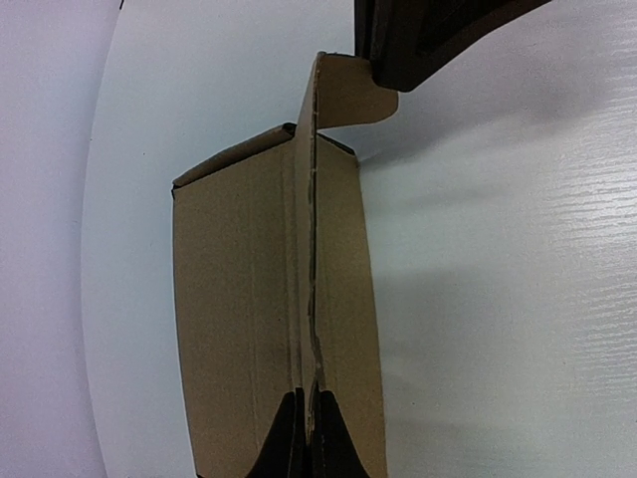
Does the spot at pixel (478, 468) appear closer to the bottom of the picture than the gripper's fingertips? Yep.
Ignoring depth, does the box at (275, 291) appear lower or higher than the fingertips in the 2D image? In the 2D image, the box at (275, 291) appears higher than the fingertips.
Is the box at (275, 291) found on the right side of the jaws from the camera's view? Nope
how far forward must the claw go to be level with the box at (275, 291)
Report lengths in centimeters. 4.6 centimeters in the pointing direction.
